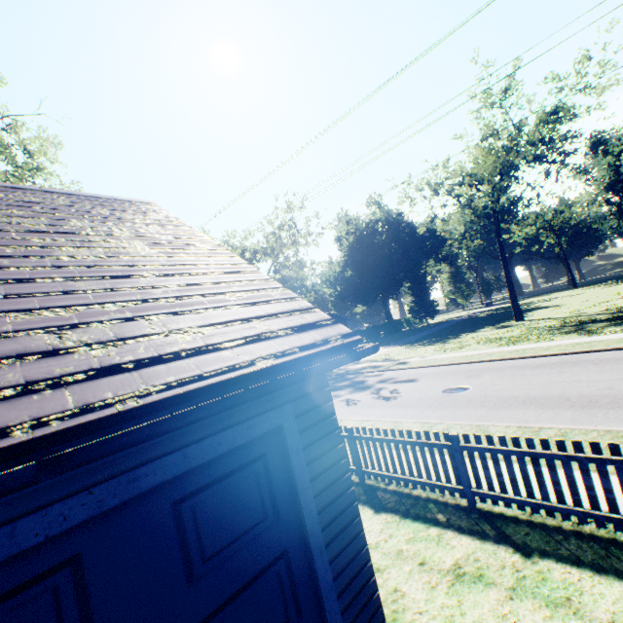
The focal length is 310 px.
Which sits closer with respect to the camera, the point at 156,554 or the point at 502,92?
the point at 156,554

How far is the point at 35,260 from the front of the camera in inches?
142

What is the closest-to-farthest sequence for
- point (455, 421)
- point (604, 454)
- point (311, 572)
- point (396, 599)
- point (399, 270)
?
1. point (311, 572)
2. point (396, 599)
3. point (604, 454)
4. point (455, 421)
5. point (399, 270)

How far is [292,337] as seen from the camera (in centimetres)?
346

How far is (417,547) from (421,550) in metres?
0.09

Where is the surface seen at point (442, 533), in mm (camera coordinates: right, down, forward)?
(2133, 3623, 5074)

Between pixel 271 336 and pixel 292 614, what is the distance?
257 cm

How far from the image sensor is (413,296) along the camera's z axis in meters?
62.3

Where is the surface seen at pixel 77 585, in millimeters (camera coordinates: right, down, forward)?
(-1461, 1710, 1943)

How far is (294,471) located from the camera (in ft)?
10.2

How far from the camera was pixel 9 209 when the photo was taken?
489 centimetres

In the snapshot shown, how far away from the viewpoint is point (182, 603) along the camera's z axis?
2293mm

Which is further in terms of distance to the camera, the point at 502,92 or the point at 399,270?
the point at 399,270

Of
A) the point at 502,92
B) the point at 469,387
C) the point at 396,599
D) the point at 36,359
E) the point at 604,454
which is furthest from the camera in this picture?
the point at 502,92

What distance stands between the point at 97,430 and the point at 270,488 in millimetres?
1649

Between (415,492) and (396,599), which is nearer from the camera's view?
(396,599)

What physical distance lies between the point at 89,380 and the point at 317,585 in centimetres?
289

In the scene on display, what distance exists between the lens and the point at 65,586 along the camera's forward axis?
1.91m

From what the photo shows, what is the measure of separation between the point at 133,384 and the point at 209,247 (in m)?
3.86

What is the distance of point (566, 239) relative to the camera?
68250 millimetres

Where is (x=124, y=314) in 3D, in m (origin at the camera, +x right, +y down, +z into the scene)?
(-1.83, 0.03, 3.04)

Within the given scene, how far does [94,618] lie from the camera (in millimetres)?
1964

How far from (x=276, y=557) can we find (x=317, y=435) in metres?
1.12
